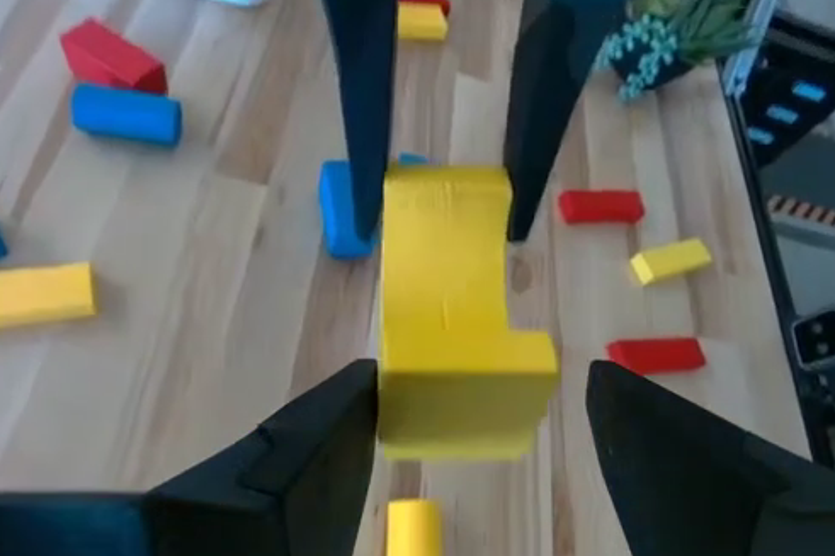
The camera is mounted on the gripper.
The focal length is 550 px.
Is the yellow block seen at (21, 296)'s pixel x-coordinate less than half the image width? yes
Suppose the picture is mirrored top-to-bottom. Is the yellow cylinder seen at (414, 519) then to the right or left of the red bar block seen at (587, 204)? left
If a scanner moves across this frame right to left, which of the red bar block seen at (587, 204) or the yellow block seen at (21, 296) gets scanned earlier? the red bar block
With one ping from a sonar on the camera, would it pick up the echo off the red bar block seen at (587, 204) after the one off the yellow cylinder seen at (414, 519)? yes
Would a stick that only spans the distance from the camera to the yellow cylinder seen at (414, 519) be long enough to touch the red bar block seen at (587, 204) from the camera? no
